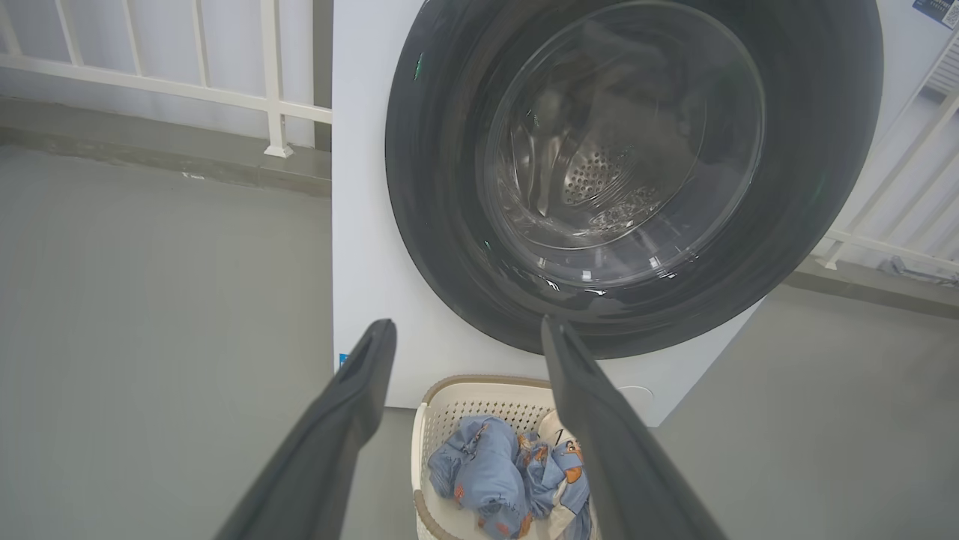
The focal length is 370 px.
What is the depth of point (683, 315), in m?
0.457
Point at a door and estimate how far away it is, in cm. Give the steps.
Pixel: (441, 226)
Opposite edges: (386, 180), (856, 180)
Span in the image = 856 − 386 = 470 px
Real span ≈ 47.1 cm
Distance = focal length × real span / span in the image = 370 × 47.1 / 470 = 37.1 cm
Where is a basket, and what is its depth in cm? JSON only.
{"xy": [458, 394], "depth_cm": 52.5}
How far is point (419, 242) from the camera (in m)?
0.389
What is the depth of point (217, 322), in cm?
65.5
